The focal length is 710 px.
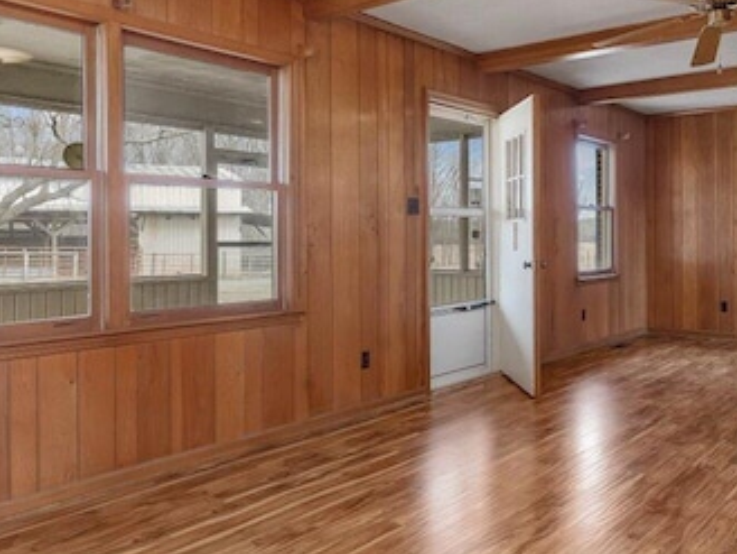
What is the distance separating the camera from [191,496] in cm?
337

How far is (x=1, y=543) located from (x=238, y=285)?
1.63 meters

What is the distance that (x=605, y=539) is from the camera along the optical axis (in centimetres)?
261

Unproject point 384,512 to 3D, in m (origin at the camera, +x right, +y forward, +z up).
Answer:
(0.08, 3.01, -0.96)

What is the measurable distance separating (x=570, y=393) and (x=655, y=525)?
231 centimetres

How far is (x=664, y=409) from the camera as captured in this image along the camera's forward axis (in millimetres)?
4436

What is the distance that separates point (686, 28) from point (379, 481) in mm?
2943

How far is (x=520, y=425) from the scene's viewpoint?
13.9 feet

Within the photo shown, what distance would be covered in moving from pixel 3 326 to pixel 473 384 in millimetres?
3212

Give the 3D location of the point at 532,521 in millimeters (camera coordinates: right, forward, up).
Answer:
(658, 2819, -965)

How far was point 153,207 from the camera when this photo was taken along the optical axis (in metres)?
3.74

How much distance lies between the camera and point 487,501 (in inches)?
121

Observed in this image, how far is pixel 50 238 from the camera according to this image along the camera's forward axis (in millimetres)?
3477

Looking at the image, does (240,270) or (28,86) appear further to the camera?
(240,270)

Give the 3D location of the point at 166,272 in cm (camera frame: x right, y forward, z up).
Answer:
(-100, 388, 3)

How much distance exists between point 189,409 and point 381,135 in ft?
6.73

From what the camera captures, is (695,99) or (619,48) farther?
(695,99)

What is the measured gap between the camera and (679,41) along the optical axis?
4432 mm

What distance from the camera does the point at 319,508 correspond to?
312cm

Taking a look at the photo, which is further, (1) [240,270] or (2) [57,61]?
(1) [240,270]

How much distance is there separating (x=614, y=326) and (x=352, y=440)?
405 centimetres

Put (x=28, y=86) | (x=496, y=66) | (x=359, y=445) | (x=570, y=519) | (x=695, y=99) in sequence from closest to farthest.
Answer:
(x=570, y=519) → (x=28, y=86) → (x=359, y=445) → (x=496, y=66) → (x=695, y=99)

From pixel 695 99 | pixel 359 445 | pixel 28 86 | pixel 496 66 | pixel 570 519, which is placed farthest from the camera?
pixel 695 99
